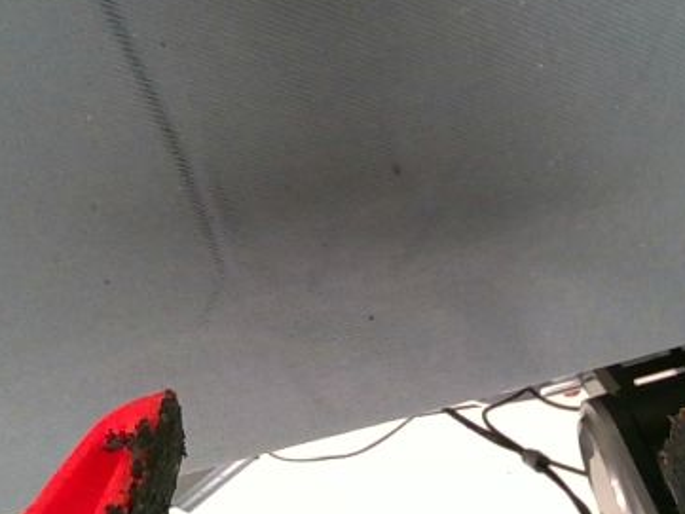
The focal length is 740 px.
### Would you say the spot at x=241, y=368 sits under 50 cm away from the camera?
yes

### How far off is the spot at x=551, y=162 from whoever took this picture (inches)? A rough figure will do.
7 in

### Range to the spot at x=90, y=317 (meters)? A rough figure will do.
0.19 m

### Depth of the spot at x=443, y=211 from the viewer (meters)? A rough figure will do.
0.18 m

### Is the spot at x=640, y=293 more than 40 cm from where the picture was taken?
no

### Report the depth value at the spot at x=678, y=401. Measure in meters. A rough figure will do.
0.50 m

